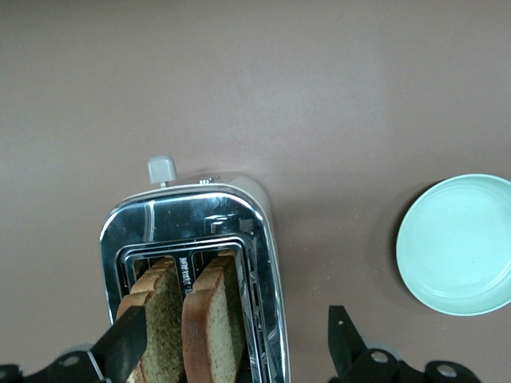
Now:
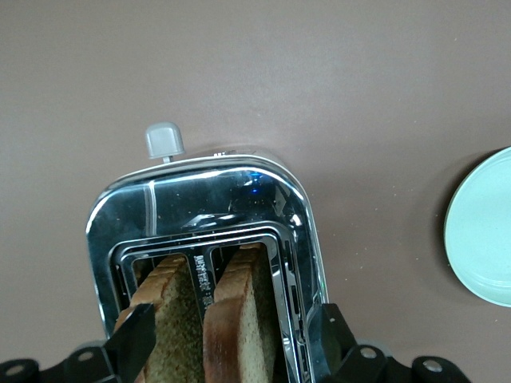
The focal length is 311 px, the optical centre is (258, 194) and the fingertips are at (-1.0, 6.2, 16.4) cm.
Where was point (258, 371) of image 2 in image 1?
[225, 348]
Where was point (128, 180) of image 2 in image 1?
[133, 200]
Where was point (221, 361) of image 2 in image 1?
[194, 331]
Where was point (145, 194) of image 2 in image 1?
[145, 210]
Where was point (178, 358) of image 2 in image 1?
[164, 337]
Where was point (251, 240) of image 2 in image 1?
[223, 247]
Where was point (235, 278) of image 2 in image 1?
[210, 275]
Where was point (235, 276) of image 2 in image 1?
[210, 274]
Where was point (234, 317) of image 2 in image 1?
[205, 301]
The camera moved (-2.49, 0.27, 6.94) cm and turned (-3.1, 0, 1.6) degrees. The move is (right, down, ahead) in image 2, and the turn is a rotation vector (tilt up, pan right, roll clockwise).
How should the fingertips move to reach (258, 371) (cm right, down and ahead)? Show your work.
Match in image 1: (225, 348)
Lens distortion: small
Without the rotation = (225, 348) rotated by (3.1, 0, -1.6) degrees = (230, 328)
Shift in y = 328 - 371 = -43 px
Pixels from centre = 328 - 194 = 134 px
Depth = (focal length × move down - pixels from centre × move ahead) / shift = (311 × 0.27 - 134 × 6.94) / (-43) = (83.97 - 929.96) / (-43) = -845.99 / (-43) = 19.7 cm
Right of the camera = (x - centre x) × depth / focal length = (258 - 258) × 19.7 / 311 = 0.0 cm
Down from the camera = (y - centre y) × depth / focal length = (371 - 194) × 19.7 / 311 = 11.2 cm
Offset = (right, down, depth) - fingertips = (0.0, 11.2, 19.7) - (-1.0, 6.2, 16.4) = (1.0, 5.0, 3.3) cm
Would the fingertips close on that exact spot? no
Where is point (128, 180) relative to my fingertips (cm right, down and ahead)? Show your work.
Match in image 1: (133, 200)
Lens distortion: small
Without the rotation = (133, 200) rotated by (3.1, 0, -1.6) degrees = (133, 187)
Shift in y = 187 - 180 = 7 px, too small to triangulate
Depth by eye ≈ 19.3 cm
Right of the camera = (x - centre x) × depth / focal length = (128 - 258) × 19.3 / 311 = -8.1 cm
Down from the camera = (y - centre y) × depth / focal length = (180 - 194) × 19.3 / 311 = -0.9 cm
Offset = (right, down, depth) - fingertips = (-8.1, -0.9, 19.3) - (-1.0, 6.2, 16.4) = (-7.1, -7.1, 2.9) cm
Would the fingertips close on that exact spot? no
